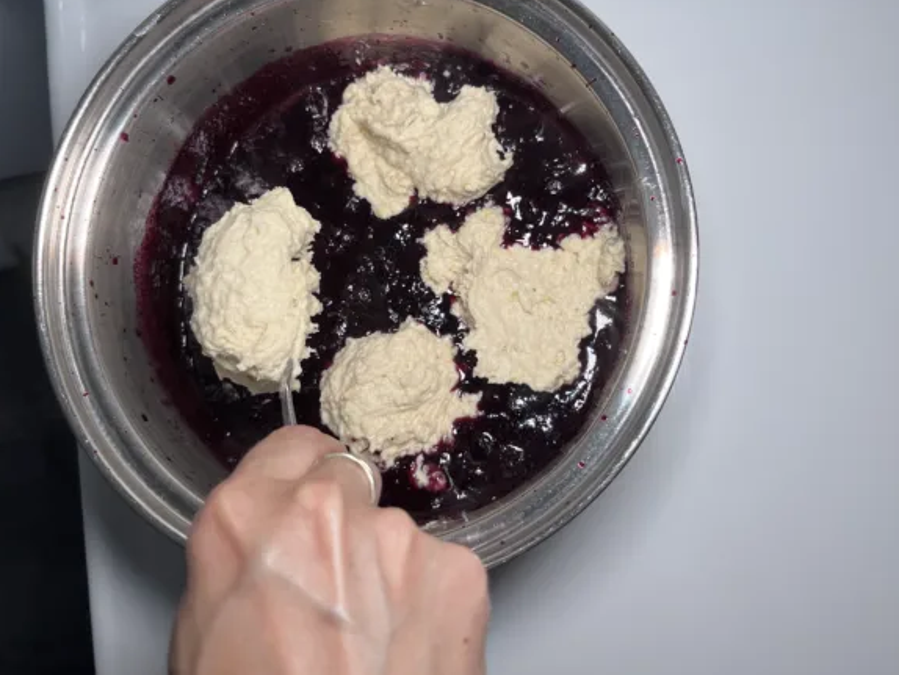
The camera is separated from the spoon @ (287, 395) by 17.7 inches.
